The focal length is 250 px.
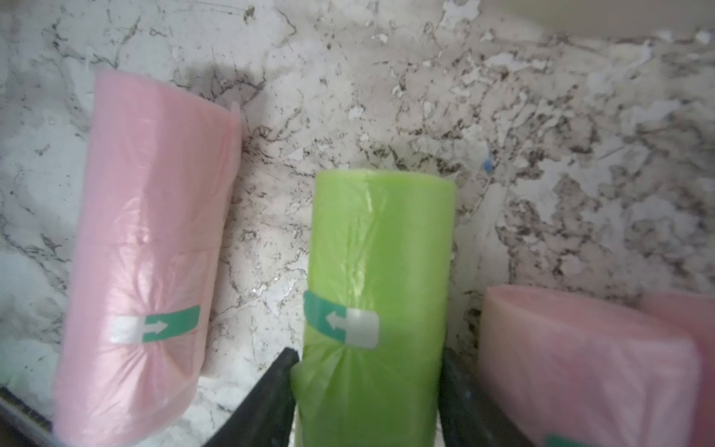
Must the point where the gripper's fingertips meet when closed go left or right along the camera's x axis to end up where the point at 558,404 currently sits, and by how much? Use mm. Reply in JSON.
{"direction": "right", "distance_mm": 46}

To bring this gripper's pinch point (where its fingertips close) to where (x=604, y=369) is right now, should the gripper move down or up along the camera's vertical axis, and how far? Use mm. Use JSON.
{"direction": "up", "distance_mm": 19}

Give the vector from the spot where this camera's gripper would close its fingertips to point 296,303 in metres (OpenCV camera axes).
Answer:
(-0.032, -0.013, 0.028)

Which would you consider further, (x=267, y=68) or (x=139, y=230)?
(x=267, y=68)

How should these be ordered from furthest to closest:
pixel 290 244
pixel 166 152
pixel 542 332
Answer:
pixel 290 244 > pixel 166 152 > pixel 542 332

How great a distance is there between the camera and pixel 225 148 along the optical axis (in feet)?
0.34

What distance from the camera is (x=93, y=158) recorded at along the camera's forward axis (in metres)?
0.09

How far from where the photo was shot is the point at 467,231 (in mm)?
107

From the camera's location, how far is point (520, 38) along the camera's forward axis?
10.2 centimetres

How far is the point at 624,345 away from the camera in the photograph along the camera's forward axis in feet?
0.19

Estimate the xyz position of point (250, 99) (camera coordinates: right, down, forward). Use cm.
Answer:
(-5.5, -5.7, 12.6)

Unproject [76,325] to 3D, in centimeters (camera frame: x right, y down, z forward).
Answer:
(-10.3, 3.5, 9.1)

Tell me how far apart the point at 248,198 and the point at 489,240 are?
115 millimetres

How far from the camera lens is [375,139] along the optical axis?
0.11m

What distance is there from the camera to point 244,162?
5.02 inches

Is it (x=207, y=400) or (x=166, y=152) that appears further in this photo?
(x=207, y=400)

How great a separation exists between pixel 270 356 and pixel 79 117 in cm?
17.1

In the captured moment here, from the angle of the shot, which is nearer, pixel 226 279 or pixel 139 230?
pixel 139 230

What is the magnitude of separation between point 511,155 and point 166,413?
0.17 metres

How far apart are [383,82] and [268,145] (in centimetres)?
6.1

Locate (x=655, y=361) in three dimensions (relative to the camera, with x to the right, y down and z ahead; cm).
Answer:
(6.8, 3.0, 5.7)

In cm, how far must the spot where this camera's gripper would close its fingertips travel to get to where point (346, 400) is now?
2.6

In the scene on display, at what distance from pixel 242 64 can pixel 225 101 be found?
0.02 m

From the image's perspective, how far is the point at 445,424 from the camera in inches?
3.33

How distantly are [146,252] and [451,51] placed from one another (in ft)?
0.46

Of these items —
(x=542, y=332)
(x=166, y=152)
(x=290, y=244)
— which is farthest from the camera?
(x=290, y=244)

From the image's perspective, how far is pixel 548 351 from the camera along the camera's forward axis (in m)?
0.06
